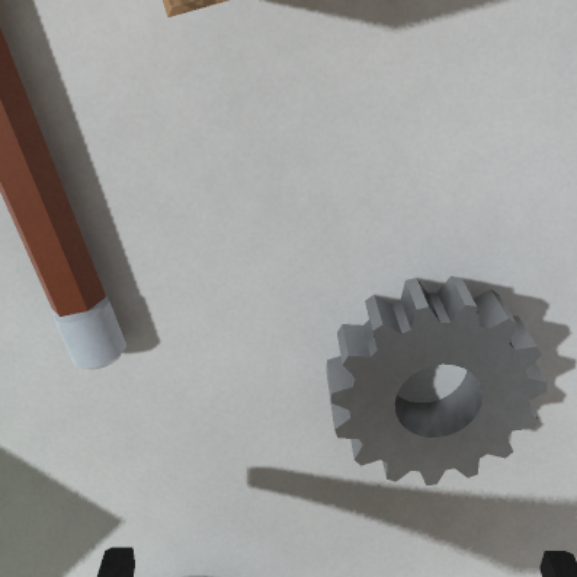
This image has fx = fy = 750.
From the end effector fingertips to the pencil at x=25, y=175 it is 74 mm.
From the end effector fingertips to the gear at x=417, y=346 it is 36 mm.
From the end effector fingertips to the spot at pixel x=89, y=298 it is 57 mm.
From the end effector fingertips to the spot at pixel x=448, y=199 it is 60 mm.
